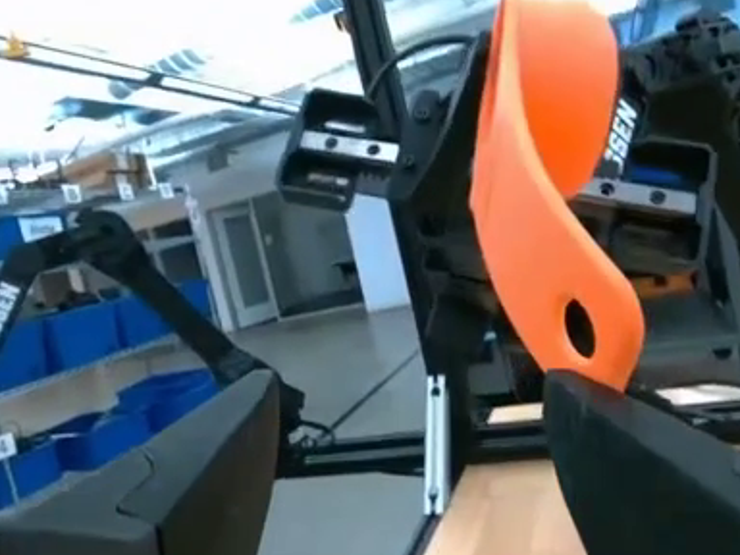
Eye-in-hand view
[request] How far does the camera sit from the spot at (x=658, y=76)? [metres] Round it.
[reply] 0.42 metres
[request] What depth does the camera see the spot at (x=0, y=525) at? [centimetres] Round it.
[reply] 4 centimetres
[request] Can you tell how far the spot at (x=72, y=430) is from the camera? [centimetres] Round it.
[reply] 319 centimetres
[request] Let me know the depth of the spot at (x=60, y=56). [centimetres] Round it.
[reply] 334 centimetres
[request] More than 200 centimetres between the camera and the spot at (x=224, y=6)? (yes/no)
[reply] yes
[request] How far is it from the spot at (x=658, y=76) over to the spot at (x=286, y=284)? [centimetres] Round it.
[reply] 461 centimetres
